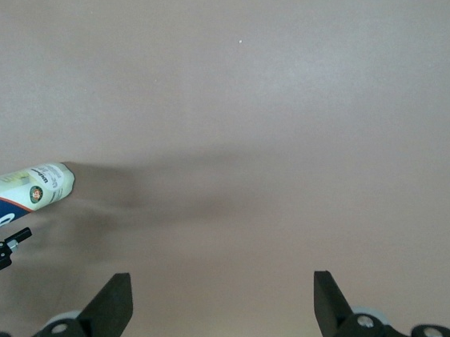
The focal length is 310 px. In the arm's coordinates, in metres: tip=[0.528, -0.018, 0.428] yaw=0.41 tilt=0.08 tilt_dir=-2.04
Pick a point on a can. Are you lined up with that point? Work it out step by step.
Can: pixel (18, 193)
Spot straight below the gripper: (249, 158)
Error right in the image ≈ -0.336 m
Error up in the image ≈ -0.028 m
Image right, in the arm's axes = (cos(yaw), sin(yaw)) = (cos(0.41), sin(0.41)) = (0.917, 0.399)
Image up, in the arm's axes = (-sin(yaw), cos(yaw)) = (-0.399, 0.917)
Move = error right × image right + error up × image up = -0.336 × (0.917, 0.399) + (-0.028) × (-0.399, 0.917) = (-0.297, -0.160) m
Goal = tip + move = (0.528, -0.018) + (-0.297, -0.160) = (0.231, -0.178) m
Distance to move = √((-0.297)² + (-0.160)²) = 0.337 m
Lined up (within 0.02 m)? 0.337 ≥ 0.02, so no
